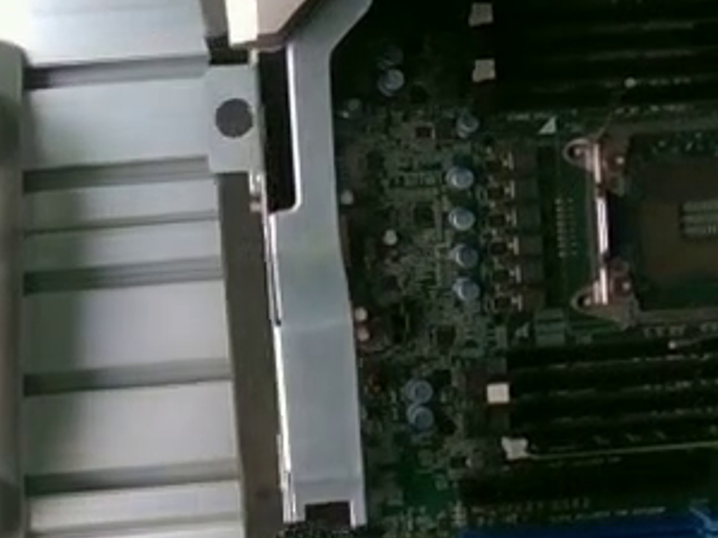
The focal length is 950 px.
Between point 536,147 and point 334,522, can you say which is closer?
point 334,522

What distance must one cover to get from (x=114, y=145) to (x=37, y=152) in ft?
0.099

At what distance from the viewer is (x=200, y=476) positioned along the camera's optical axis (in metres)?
0.367

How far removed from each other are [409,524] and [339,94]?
0.163m

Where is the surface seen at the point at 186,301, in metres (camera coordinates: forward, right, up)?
(0.366, -0.068, -0.013)

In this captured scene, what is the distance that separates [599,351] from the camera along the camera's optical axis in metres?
0.360

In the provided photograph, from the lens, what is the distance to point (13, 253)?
0.355 meters

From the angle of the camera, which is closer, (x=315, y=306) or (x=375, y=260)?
(x=315, y=306)

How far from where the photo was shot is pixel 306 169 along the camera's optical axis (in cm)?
21.7

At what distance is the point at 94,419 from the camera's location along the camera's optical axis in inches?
14.31

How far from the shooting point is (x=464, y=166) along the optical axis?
0.356m

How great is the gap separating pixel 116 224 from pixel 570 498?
202 millimetres

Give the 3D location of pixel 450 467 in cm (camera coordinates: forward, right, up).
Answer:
(35.8, 3.4, -7.4)

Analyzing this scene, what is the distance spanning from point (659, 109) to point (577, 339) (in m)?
0.091

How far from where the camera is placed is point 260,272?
34.8 centimetres

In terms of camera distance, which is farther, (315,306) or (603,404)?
(603,404)

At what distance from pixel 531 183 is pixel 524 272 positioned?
33 mm

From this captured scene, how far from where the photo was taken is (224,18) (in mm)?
285

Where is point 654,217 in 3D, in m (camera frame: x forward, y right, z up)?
(0.362, 0.109, 0.019)

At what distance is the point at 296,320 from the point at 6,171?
7.90 inches

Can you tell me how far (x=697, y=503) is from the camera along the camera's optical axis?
366 mm
